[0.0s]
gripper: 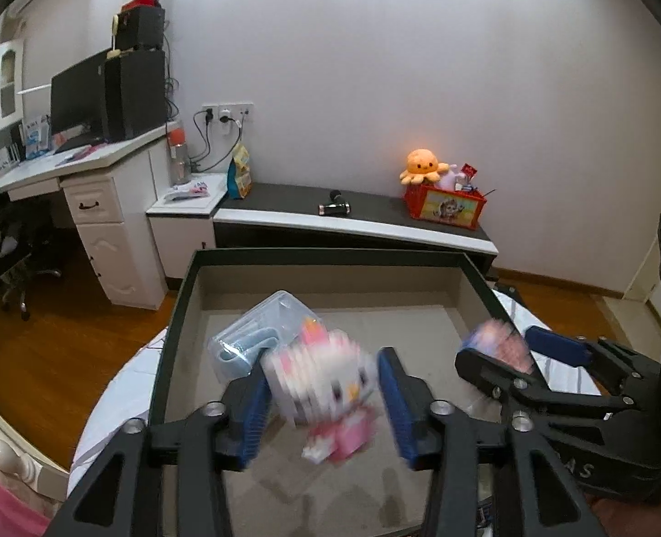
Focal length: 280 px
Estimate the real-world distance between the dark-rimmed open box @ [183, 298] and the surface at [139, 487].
179 millimeters
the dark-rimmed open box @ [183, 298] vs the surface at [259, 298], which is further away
The surface at [259, 298]
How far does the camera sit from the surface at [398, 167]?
1226 millimeters
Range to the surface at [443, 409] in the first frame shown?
71 millimeters
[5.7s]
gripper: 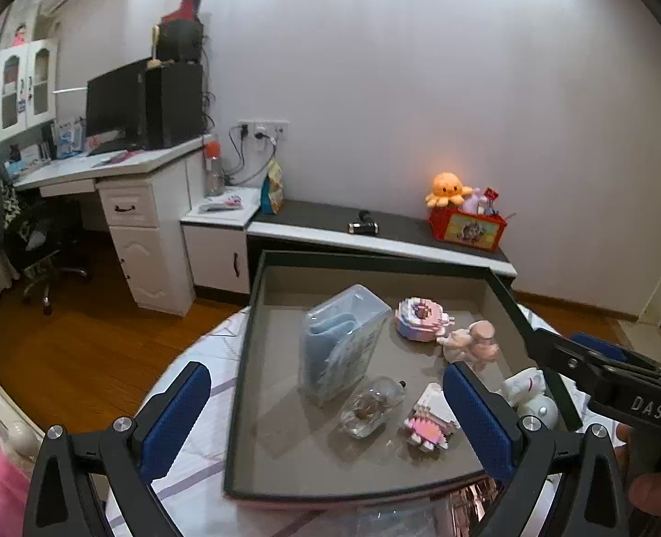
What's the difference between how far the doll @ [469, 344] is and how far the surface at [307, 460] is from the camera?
47 millimeters
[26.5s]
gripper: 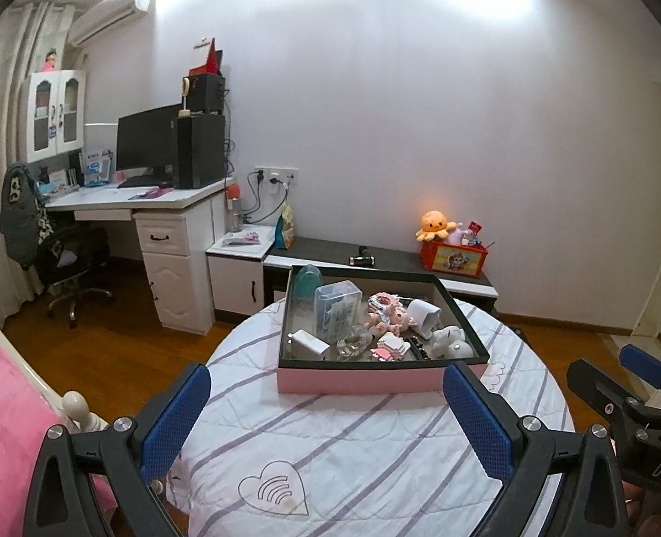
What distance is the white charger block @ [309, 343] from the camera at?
348 millimeters
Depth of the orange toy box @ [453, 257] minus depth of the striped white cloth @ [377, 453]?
1088 millimeters
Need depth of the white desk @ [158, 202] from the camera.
1024 millimeters
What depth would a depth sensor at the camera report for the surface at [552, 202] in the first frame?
1252 millimeters
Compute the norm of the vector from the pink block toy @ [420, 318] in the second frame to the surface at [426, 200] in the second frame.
1045 millimeters
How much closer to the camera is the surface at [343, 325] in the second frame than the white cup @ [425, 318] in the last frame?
250 millimeters
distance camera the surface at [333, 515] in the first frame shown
128 millimeters
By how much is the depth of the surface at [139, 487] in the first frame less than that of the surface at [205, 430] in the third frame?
212 millimeters
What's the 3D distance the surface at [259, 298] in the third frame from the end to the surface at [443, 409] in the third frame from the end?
221 millimeters
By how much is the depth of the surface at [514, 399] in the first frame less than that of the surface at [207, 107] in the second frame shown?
1028 millimeters
